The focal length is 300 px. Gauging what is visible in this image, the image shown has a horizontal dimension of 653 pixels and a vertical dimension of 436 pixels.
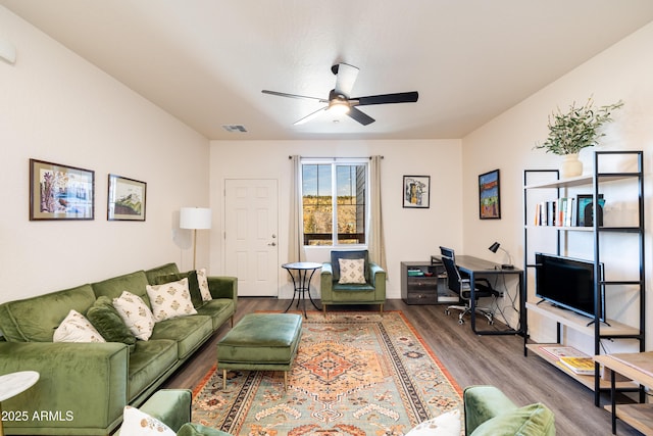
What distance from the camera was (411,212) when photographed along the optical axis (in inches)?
205

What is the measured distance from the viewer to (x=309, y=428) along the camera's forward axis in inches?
77.1

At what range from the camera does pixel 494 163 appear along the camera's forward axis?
4.19 metres

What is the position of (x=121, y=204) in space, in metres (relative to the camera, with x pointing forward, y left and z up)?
(3.04, 2.11, 0.14)

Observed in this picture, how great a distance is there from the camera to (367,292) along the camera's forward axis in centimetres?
416

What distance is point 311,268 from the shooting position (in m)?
4.19

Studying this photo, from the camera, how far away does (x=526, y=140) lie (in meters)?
3.48

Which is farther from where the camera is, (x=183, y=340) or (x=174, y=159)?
(x=174, y=159)

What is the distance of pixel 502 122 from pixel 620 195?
1.94 metres

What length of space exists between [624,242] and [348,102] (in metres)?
2.53

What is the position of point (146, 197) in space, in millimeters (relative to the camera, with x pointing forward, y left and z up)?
(3455, 2106, 239)

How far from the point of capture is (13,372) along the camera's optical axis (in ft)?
5.36

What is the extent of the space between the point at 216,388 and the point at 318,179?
3.65m

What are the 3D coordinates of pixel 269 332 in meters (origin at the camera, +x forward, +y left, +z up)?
(2.53, 0.48, -0.98)

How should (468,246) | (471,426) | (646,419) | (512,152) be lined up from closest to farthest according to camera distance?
(471,426) < (646,419) < (512,152) < (468,246)

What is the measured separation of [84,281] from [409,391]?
9.52 feet

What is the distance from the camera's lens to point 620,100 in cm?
237

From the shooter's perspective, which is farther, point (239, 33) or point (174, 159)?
point (174, 159)

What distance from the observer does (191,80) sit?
9.68ft

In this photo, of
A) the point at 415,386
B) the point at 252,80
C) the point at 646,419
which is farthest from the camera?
the point at 252,80

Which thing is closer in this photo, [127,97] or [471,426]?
[471,426]

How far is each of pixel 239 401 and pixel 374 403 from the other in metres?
1.02

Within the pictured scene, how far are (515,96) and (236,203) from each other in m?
4.34
